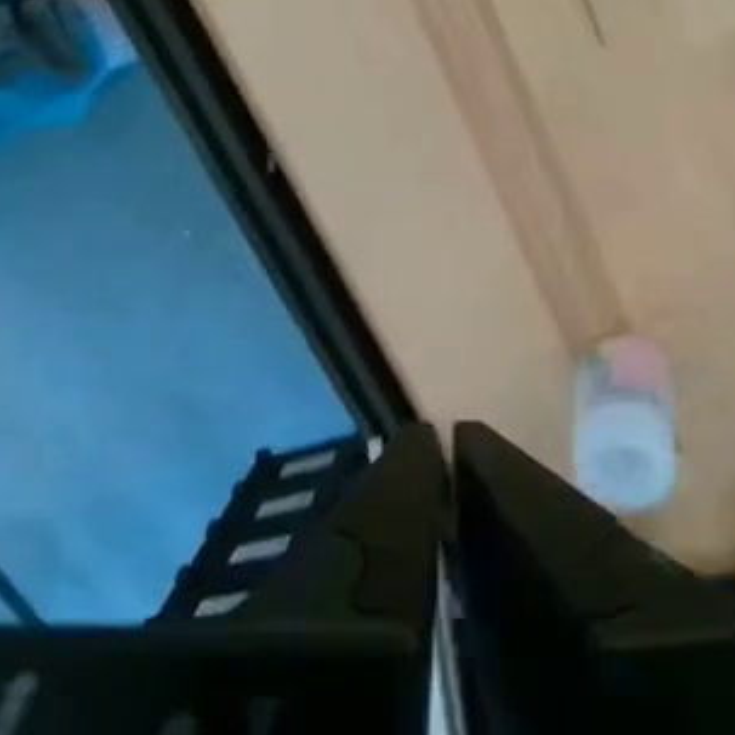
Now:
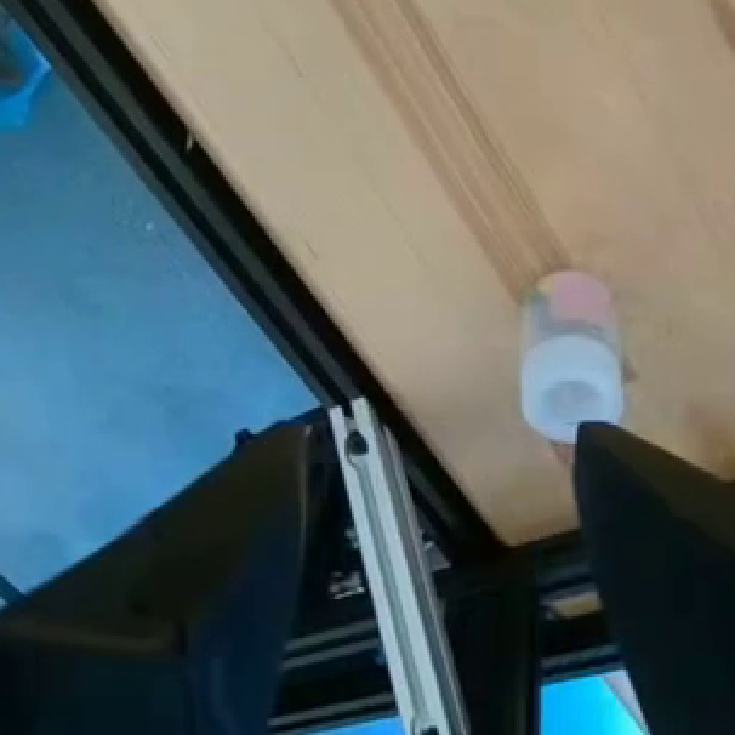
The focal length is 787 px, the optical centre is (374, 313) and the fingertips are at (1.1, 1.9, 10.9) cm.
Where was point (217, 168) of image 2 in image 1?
[291, 188]
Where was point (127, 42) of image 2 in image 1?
[224, 59]
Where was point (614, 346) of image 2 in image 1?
[669, 417]
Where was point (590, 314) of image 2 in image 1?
[647, 382]
